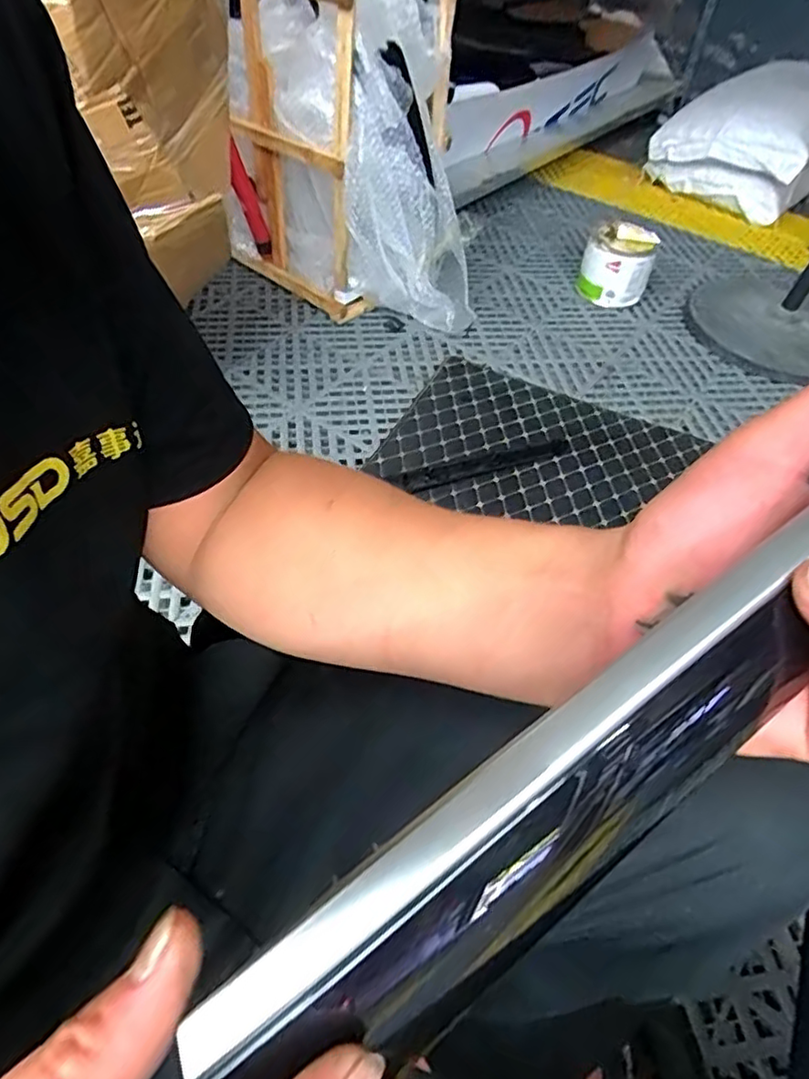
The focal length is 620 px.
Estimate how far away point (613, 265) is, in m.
1.47
